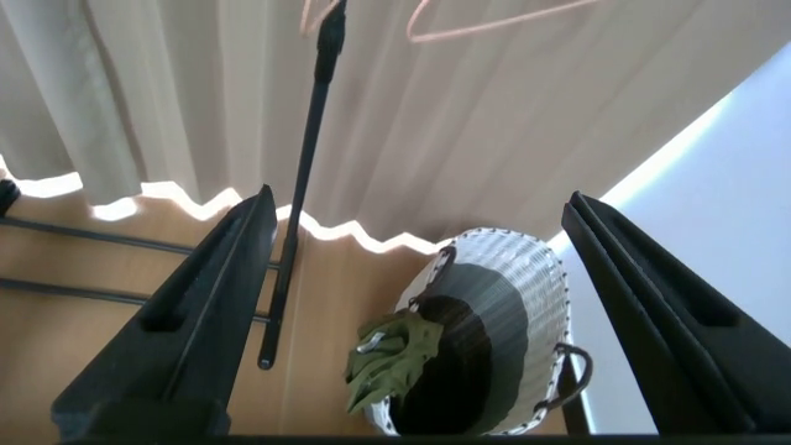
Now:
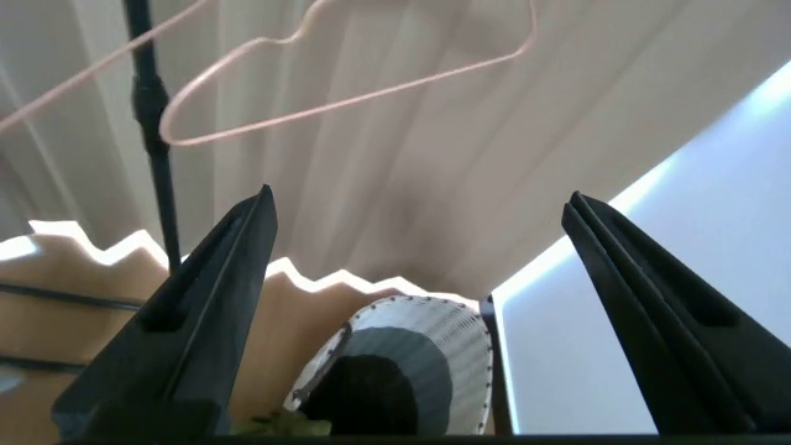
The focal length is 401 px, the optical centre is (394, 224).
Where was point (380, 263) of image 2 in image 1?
[443, 222]
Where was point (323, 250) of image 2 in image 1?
[391, 212]
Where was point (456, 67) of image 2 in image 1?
[538, 19]
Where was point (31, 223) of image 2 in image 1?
[142, 185]
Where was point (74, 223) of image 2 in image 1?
[175, 185]
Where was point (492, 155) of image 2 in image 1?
[559, 105]
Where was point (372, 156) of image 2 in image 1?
[454, 108]
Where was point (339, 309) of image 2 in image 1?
[405, 265]
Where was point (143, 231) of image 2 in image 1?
[231, 190]
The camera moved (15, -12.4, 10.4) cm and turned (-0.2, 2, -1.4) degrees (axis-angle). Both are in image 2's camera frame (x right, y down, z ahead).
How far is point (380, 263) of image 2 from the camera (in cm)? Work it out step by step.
In image 1: (443, 222)
Lens distortion: small
Without the rotation = (443, 222) rotated by (0.2, -2, 1.4) degrees = (429, 222)
Parallax in x = 429 - 380 = 49 px
Pixels from centre = 429 - 394 = 35 px
Depth = (focal length * move right - pixels from centre * move ahead) / parallax = (401 * 15 - 35 * 10.4) / 49 = (6015 - 364) / 49 = 5651 / 49 = 115.3 cm
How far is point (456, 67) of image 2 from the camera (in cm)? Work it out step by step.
In image 1: (538, 19)
Lens distortion: small
Without the rotation = (538, 19) rotated by (0.2, -2, 1.4) degrees = (528, 23)
Parallax in x = 528 - 456 = 72 px
Pixels from centre = 528 - 394 = 134 px
Depth = (focal length * move right - pixels from centre * move ahead) / parallax = (401 * 15 - 134 * 10.4) / 72 = (6015 - 1393.6) / 72 = 4621.4 / 72 = 64.2 cm
